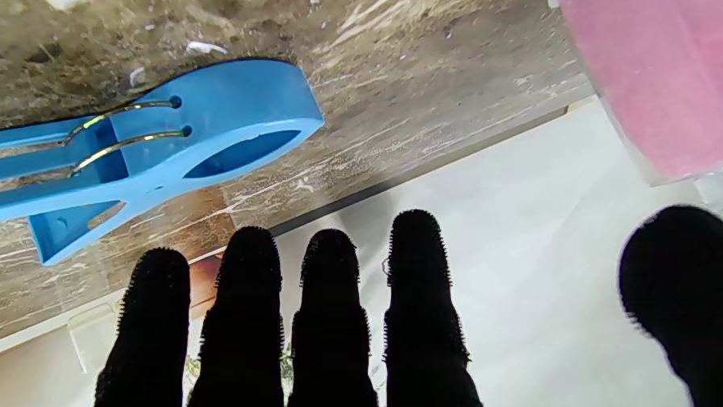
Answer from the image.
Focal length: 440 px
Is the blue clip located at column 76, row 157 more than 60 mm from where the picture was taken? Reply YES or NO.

YES

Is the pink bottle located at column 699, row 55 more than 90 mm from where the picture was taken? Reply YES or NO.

YES

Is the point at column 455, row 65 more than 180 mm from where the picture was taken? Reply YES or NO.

YES

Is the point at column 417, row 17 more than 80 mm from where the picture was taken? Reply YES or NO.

YES

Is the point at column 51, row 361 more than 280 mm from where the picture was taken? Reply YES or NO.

YES

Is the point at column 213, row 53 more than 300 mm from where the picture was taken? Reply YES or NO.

NO

